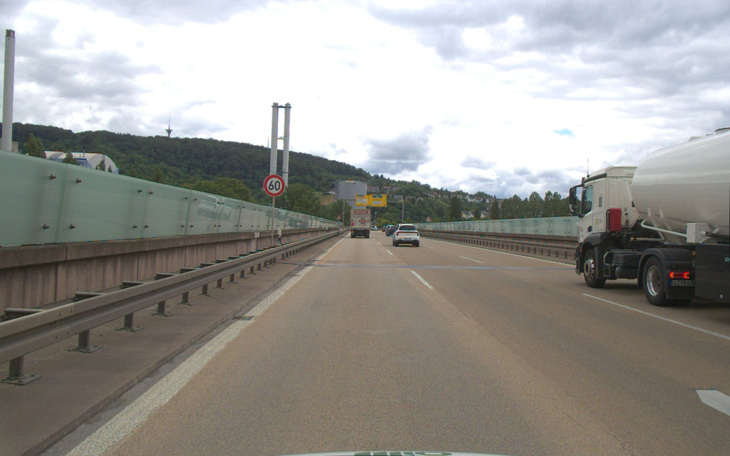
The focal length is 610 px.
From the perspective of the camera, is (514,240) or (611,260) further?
(514,240)

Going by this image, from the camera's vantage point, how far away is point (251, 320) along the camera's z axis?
32.6ft

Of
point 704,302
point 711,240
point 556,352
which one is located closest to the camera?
point 556,352

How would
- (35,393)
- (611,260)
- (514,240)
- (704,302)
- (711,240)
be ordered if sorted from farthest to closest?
(514,240) > (611,260) > (704,302) > (711,240) > (35,393)

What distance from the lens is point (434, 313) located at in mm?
11118

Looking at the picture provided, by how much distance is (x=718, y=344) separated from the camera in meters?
8.34

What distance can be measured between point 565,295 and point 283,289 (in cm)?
661

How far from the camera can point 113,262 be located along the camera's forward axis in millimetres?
9867

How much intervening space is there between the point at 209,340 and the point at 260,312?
9.28 feet

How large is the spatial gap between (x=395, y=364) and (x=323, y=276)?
11.7 m

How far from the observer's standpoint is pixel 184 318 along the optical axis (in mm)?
9267

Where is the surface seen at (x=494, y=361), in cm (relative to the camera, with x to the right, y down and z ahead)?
(143, 151, 710)

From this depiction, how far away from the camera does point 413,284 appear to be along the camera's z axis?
16.3 m

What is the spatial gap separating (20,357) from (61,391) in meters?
0.65

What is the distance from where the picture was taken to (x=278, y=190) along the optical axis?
2146 centimetres

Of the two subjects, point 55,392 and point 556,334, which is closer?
point 55,392

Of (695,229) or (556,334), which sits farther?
(695,229)

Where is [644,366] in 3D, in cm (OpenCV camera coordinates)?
(308, 153, 691)

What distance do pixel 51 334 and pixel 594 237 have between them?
562 inches

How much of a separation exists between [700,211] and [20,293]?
11.2 m

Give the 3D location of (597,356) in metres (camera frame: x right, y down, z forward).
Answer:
(2.75, 1.54, 7.46)

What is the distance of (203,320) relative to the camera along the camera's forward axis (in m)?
9.39

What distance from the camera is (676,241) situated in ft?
43.6
